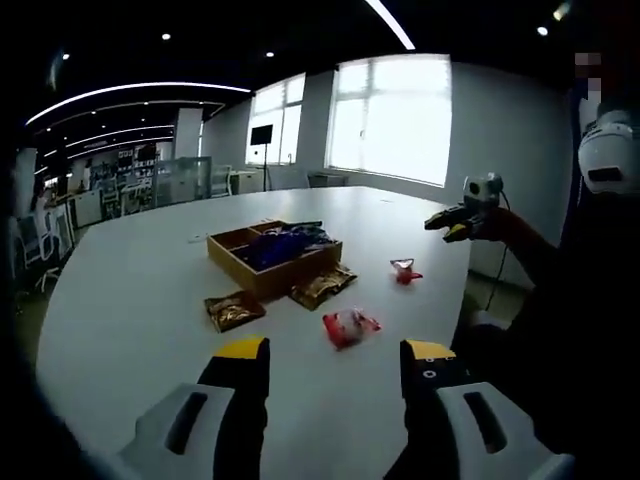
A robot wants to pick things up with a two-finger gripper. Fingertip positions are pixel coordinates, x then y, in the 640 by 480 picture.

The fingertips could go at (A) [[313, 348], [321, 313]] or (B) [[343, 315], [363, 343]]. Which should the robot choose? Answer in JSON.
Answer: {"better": "B", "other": "slips"}

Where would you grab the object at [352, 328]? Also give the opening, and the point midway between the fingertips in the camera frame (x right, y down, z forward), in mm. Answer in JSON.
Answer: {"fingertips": [[317, 322], [383, 334]], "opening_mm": 85, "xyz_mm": [23, 107, 246]}

